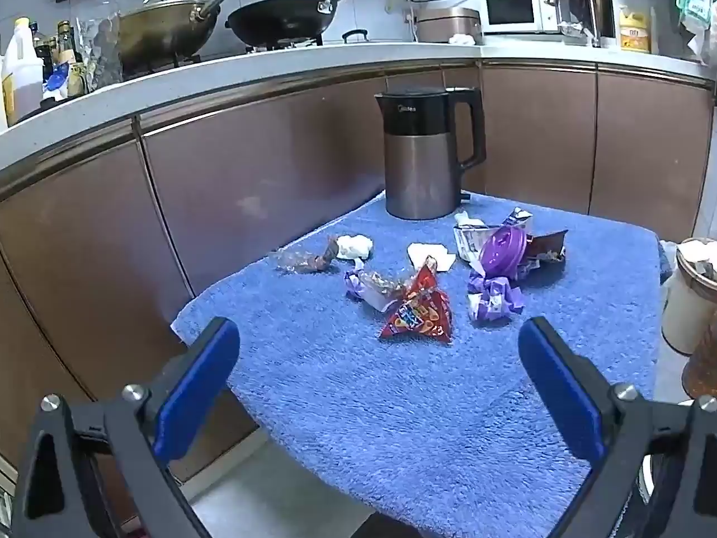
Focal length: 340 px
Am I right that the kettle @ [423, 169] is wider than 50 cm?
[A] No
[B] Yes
[A] No
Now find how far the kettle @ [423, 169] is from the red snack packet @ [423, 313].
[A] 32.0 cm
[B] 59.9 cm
[A] 32.0 cm
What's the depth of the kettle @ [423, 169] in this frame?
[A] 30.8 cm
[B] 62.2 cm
[B] 62.2 cm
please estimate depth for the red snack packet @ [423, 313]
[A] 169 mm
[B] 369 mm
[B] 369 mm
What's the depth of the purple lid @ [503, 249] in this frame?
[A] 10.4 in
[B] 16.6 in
[B] 16.6 in
